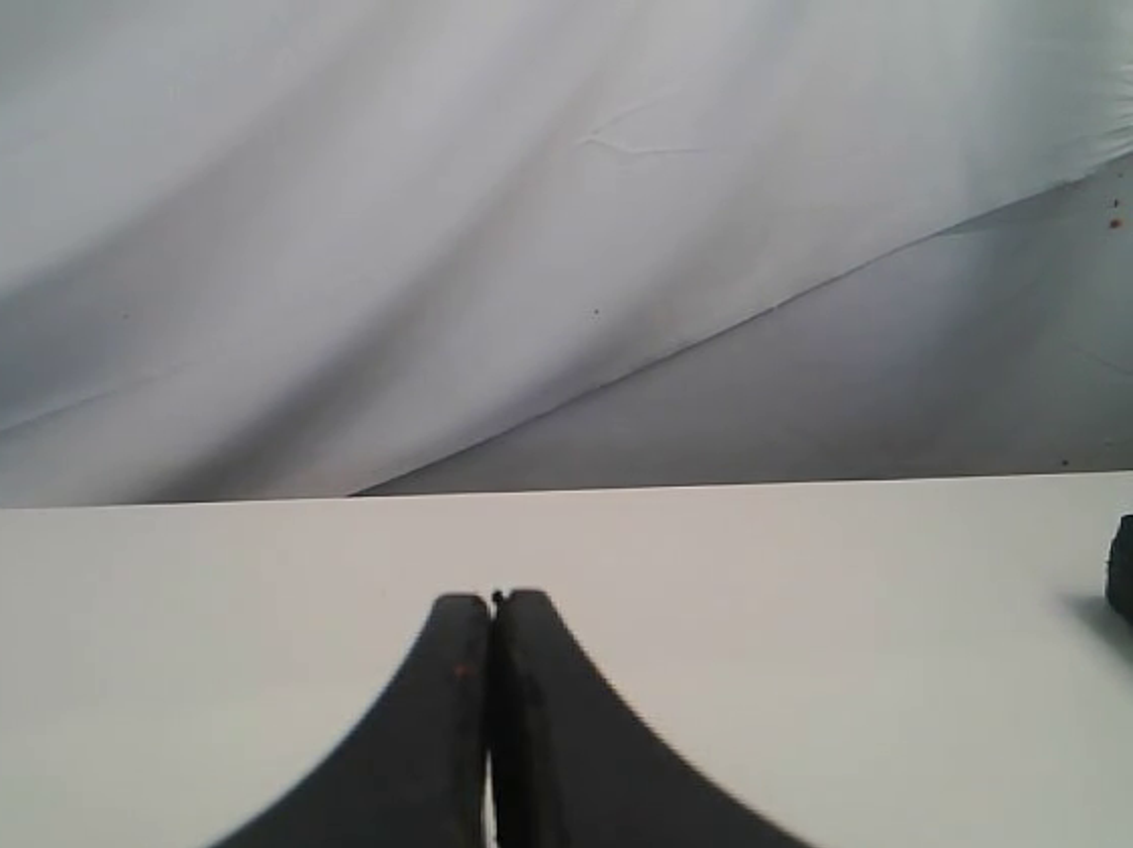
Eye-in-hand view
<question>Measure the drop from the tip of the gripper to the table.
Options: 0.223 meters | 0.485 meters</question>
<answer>0.223 meters</answer>
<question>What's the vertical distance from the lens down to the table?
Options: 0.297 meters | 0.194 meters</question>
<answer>0.297 meters</answer>
